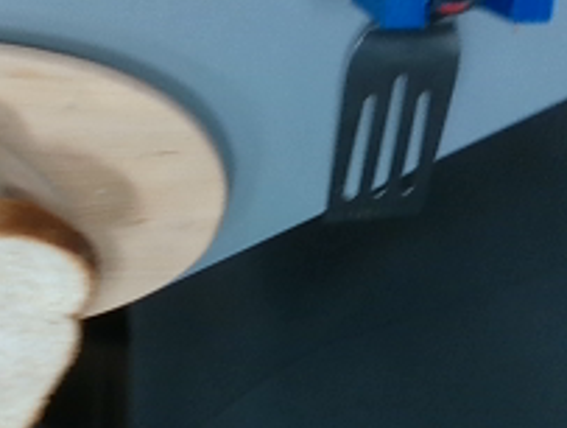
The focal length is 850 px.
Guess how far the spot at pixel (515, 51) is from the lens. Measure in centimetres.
The spot at pixel (515, 51) sits about 31.2cm away.
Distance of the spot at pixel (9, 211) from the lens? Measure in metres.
Roughly 0.253m from the viewpoint.
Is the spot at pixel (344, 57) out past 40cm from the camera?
No
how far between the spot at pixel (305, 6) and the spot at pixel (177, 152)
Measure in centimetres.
Close to 6.5cm.
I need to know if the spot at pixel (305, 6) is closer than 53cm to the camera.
Yes
